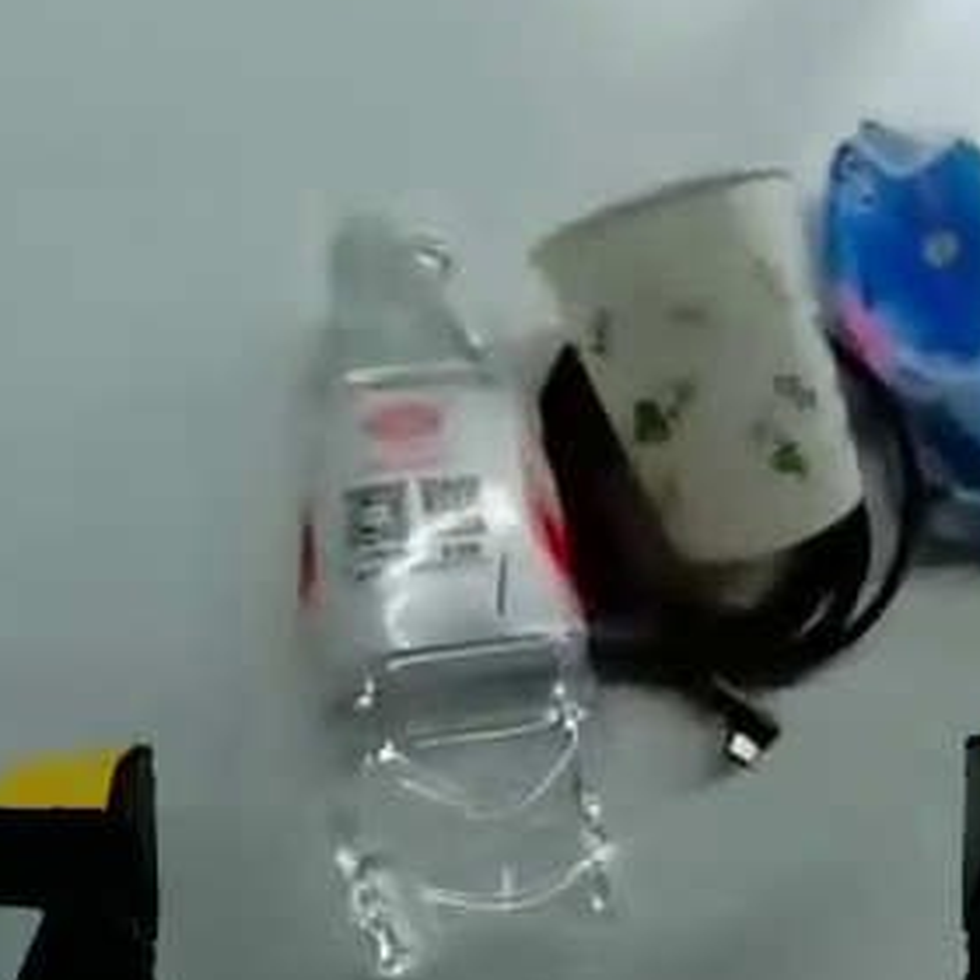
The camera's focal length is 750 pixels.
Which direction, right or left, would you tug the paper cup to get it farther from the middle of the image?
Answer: right
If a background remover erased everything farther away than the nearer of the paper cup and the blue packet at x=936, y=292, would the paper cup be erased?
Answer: no
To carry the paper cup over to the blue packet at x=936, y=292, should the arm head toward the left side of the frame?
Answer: no
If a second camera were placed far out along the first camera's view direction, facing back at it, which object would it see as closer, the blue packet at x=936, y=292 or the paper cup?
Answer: the blue packet
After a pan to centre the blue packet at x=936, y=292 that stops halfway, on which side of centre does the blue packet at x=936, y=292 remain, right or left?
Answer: right
